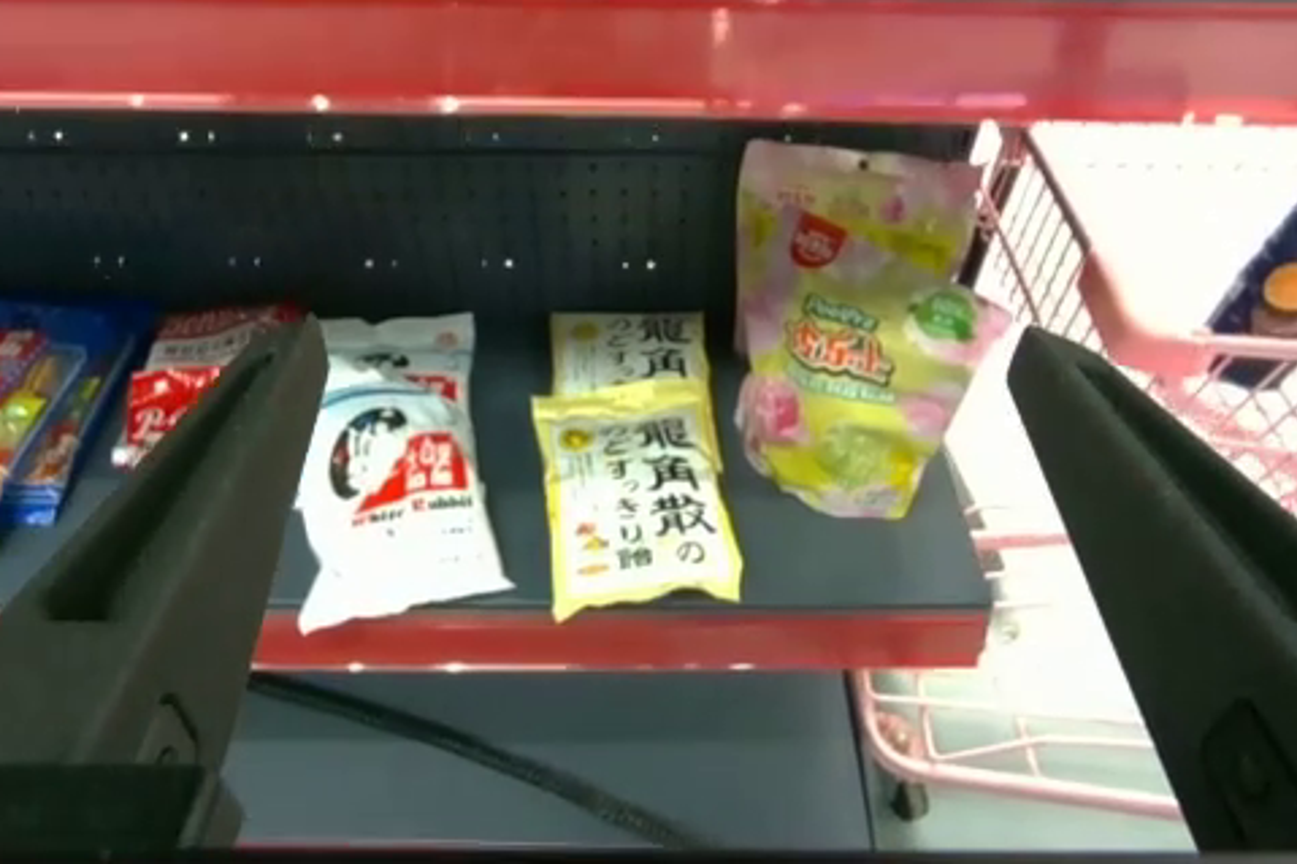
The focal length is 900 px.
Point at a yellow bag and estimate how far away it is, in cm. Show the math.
Position in the image: (637, 499)
Edges: (549, 507), (715, 487)
Apparent size = √((715 − 549)² + (507 − 487)²) = 167 px
Physical size ≈ 11.8 cm
Distance from the camera = focal length × physical size ÷ apparent size = 900 × 11.8 ÷ 167 = 63.6 cm
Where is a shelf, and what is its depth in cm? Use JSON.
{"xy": [553, 52], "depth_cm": 30.1}
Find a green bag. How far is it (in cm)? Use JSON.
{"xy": [854, 334], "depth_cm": 56.3}
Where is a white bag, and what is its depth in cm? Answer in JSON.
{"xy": [393, 475], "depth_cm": 60.6}
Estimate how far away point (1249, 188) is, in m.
0.721
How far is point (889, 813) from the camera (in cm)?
94.3
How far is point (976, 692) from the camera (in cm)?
102.9
